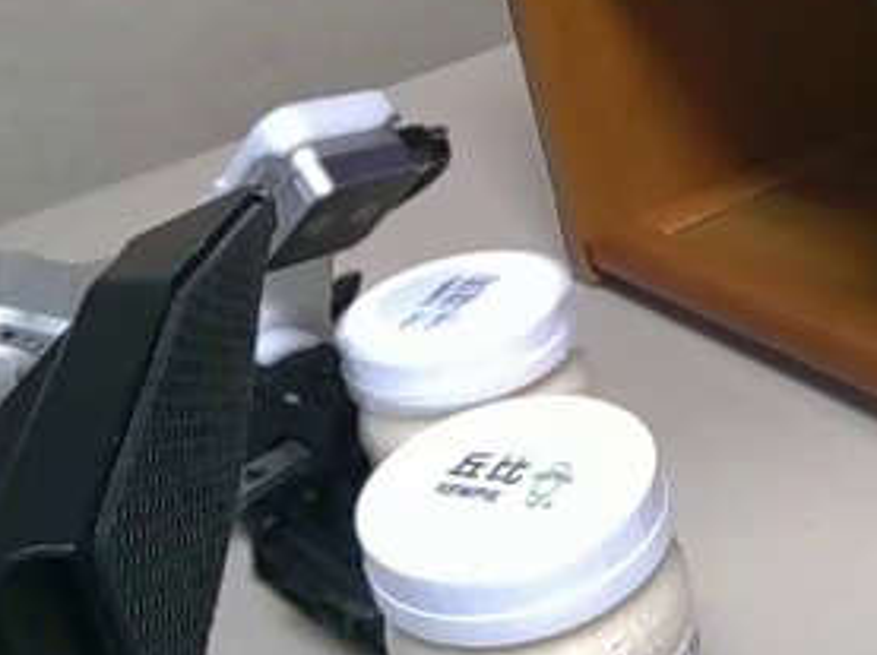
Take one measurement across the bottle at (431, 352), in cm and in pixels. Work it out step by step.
True span ≈ 5.5 cm
Opposite edges: (345, 384), (571, 302)
Span in pixels = √((571 - 345)² + (384 - 302)²) = 240 px
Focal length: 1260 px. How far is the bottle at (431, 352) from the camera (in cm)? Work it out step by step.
Distance = focal length · true span / span in pixels = 1260 · 5.5 / 240 = 28.9 cm
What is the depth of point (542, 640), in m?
0.205
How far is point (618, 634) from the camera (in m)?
0.208
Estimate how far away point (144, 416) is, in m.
0.076
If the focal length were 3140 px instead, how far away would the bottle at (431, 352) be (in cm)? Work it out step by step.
Distance = focal length · true span / span in pixels = 3140 · 5.5 / 240 = 72.0 cm
